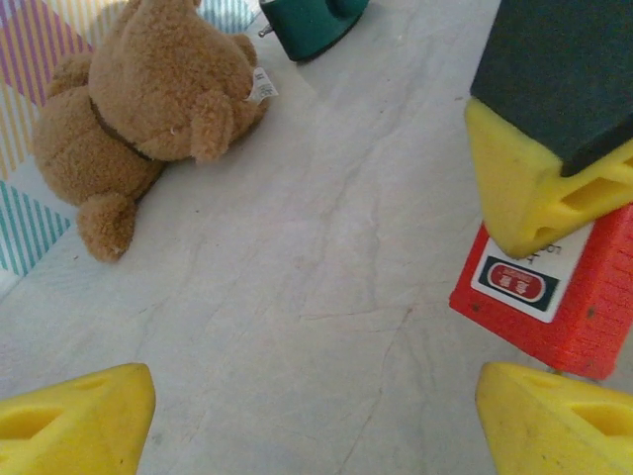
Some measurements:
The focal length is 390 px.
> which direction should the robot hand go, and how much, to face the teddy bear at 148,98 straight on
left by 11.9 cm, up by 4.1 cm
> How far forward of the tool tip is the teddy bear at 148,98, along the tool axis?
23.1 cm
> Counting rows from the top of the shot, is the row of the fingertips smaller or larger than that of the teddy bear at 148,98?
larger
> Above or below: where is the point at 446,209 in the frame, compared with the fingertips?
above
